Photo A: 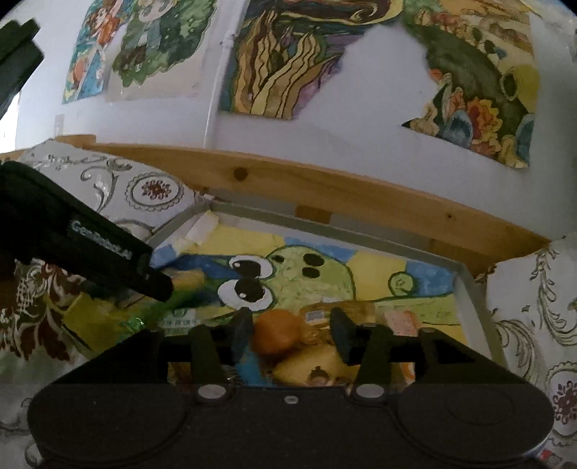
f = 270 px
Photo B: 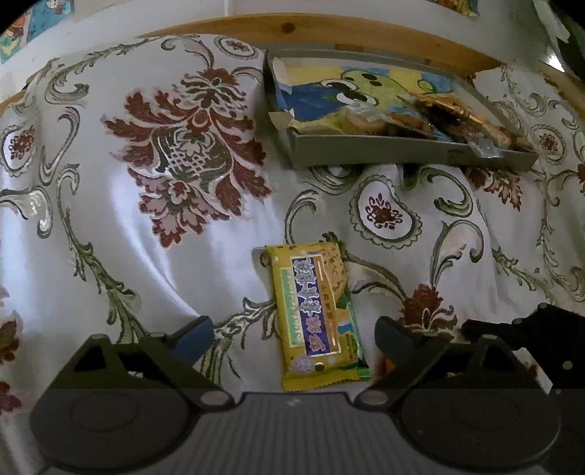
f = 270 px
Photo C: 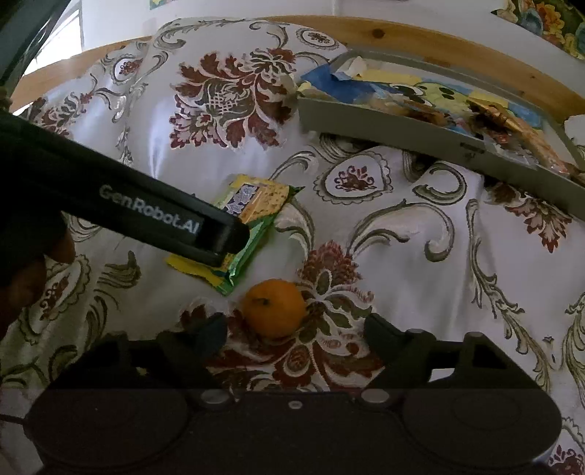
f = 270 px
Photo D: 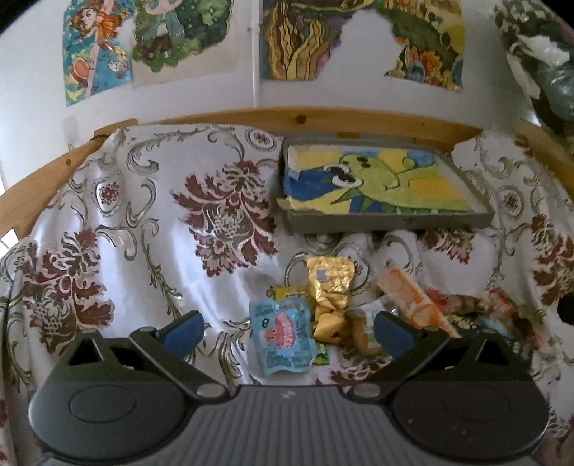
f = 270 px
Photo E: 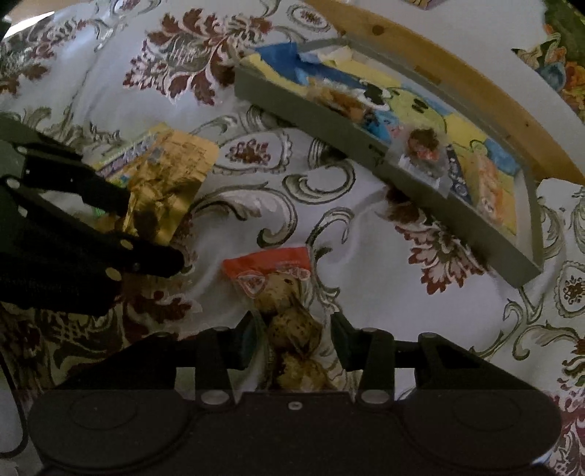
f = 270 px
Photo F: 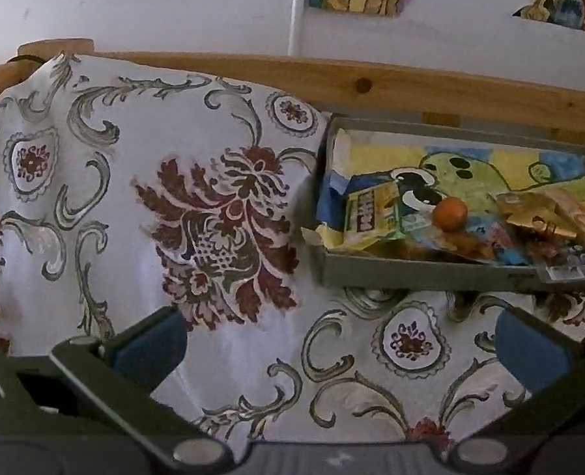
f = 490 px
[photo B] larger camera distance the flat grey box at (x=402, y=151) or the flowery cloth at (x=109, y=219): the flat grey box
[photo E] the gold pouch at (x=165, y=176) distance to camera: 14.7 centimeters
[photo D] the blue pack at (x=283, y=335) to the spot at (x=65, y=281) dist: 25.3 centimeters
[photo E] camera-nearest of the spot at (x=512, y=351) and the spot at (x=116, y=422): the spot at (x=116, y=422)
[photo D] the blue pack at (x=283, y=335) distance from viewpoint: 26.7 centimeters
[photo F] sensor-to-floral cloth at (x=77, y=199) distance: 35.2 centimeters
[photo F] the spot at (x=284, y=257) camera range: 41.7 centimeters
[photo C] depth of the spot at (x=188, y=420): 4.5 centimeters
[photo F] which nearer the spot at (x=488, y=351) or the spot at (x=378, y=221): the spot at (x=488, y=351)
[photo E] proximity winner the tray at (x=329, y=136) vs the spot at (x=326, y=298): the spot at (x=326, y=298)
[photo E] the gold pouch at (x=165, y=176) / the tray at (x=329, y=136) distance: 14.5 centimeters
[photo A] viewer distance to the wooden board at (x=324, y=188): 33.9 centimeters
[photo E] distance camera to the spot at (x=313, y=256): 19.8 centimeters
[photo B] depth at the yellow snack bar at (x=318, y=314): 18.0 centimeters
